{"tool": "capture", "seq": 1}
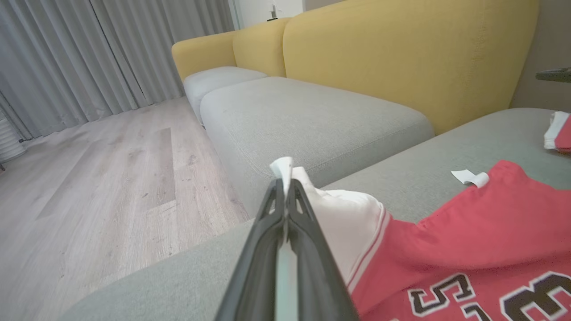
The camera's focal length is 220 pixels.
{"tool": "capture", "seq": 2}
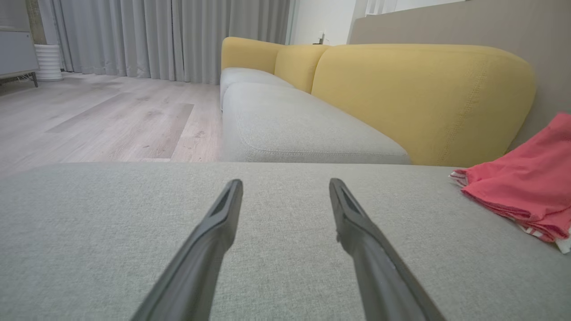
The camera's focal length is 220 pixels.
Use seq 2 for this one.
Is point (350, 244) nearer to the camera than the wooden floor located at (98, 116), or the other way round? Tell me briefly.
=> Closer: point (350, 244)
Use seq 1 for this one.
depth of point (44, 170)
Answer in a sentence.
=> It's about 1.599 meters away.
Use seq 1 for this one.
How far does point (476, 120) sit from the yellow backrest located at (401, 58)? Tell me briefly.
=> Roughly 0.309 meters.
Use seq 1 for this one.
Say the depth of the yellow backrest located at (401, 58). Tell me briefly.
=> Roughly 0.691 meters.
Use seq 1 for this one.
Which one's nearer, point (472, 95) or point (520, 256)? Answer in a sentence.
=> Point (520, 256) is nearer.
